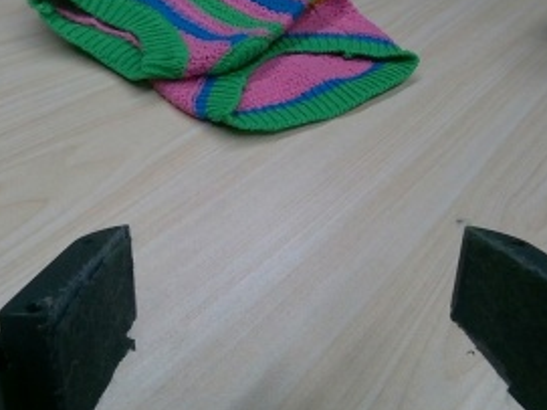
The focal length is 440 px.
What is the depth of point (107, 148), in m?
0.216
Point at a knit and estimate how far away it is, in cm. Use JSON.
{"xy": [263, 59], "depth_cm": 26.8}
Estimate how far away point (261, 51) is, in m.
0.263
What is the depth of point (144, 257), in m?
0.177
